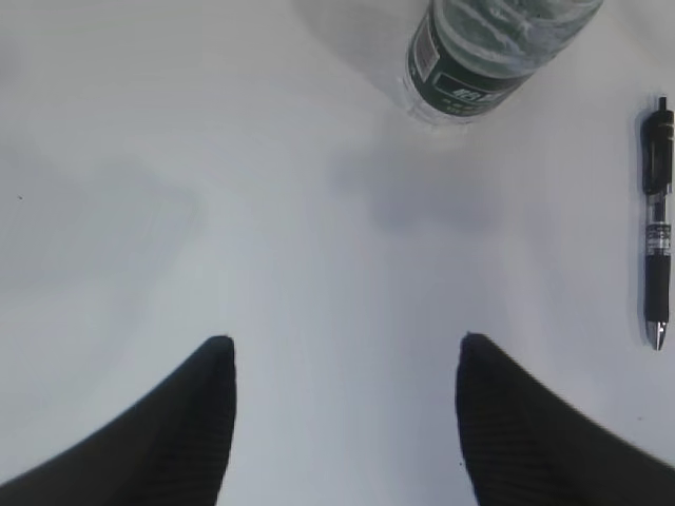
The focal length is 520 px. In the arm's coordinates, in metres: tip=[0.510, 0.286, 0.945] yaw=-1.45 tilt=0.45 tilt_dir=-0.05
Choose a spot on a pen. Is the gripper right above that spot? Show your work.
Pen: at (656, 226)
Where the gripper would land: (318, 316)
Gap right in the image ~ 0.186 m
Gap up in the image ~ 0.050 m
Image right, in the arm's axes = (cos(yaw), sin(yaw)) = (cos(-1.45), sin(-1.45)) = (0.121, -0.993)
Image up, in the arm's axes = (-sin(yaw), cos(yaw)) = (0.993, 0.121)
Move = gap right * image right + gap up * image up = 0.186 * (0.121, -0.993) + 0.050 * (0.993, 0.121) = (0.072, -0.179) m
Goal = tip + move = (0.510, 0.286) + (0.072, -0.179) = (0.582, 0.107) m
Length of the move = sqrt(0.072**2 + (-0.179)**2) = 0.193 m
Lined up (within 0.02 m)? 0.193 >= 0.02, so no
